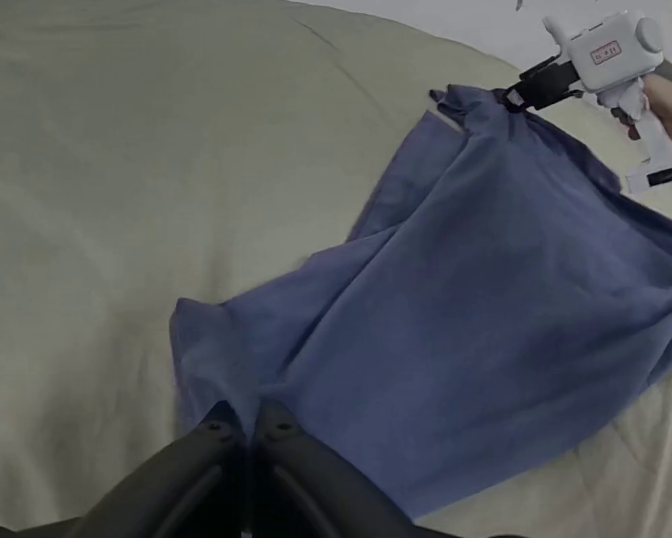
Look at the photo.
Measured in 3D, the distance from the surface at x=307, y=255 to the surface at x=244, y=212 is 0.05 meters.
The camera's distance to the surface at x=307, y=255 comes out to 0.21 meters.
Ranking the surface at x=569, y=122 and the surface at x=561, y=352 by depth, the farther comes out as the surface at x=569, y=122.
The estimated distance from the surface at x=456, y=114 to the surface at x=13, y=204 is 0.42 meters.
